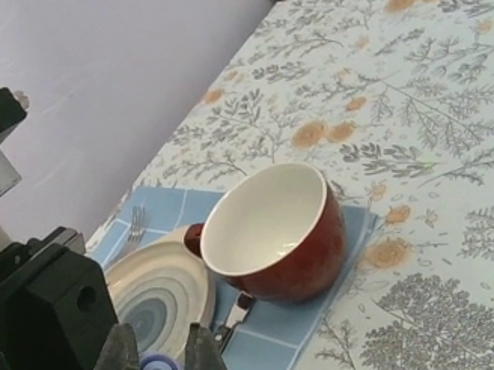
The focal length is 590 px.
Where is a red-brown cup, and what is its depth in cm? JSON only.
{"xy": [273, 233], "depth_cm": 50.4}
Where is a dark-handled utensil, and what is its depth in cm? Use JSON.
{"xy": [226, 336], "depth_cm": 51.5}
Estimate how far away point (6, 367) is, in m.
0.15
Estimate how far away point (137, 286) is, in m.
0.63
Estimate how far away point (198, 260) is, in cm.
57.5
